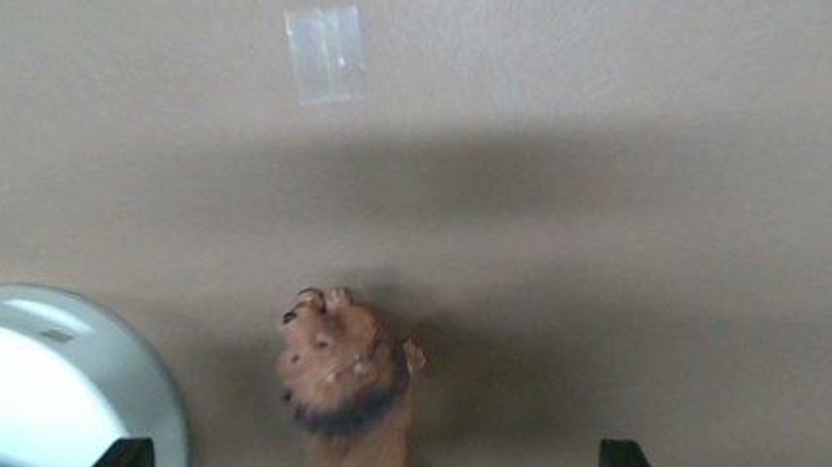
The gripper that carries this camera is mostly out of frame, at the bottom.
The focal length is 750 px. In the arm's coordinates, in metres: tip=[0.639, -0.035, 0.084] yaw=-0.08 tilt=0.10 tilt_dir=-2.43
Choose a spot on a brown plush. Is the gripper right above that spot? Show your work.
Brown plush: pixel (346, 373)
Going straight down, the gripper lands at: (397, 389)
Offset right in the image ~ -0.011 m
Offset up in the image ~ 0.009 m
Image right, in the arm's axes = (cos(yaw), sin(yaw)) = (cos(-0.08), sin(-0.08)) = (0.997, -0.080)
Image up, in the arm's axes = (-sin(yaw), cos(yaw)) = (0.080, 0.997)
Move = offset right * image right + offset up * image up = -0.011 * (0.997, -0.080) + 0.009 * (0.080, 0.997) = (-0.010, 0.010) m
Target = tip + move = (0.639, -0.035) + (-0.010, 0.010) = (0.629, -0.025) m
Length of the move = sqrt((-0.010)**2 + 0.010**2) = 0.014 m
Lined up (within 0.02 m)? 0.014 < 0.02, so yes
